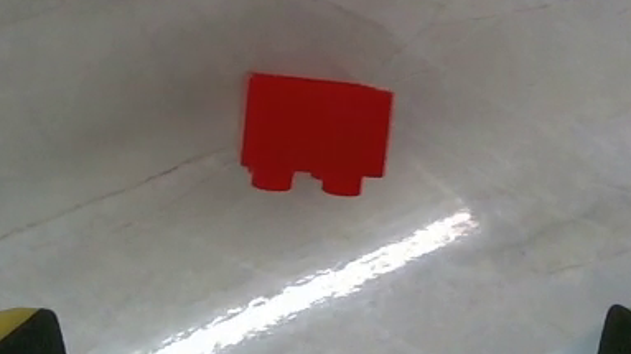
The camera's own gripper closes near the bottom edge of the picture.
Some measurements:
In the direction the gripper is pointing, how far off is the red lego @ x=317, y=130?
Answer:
Close to 0.054m.
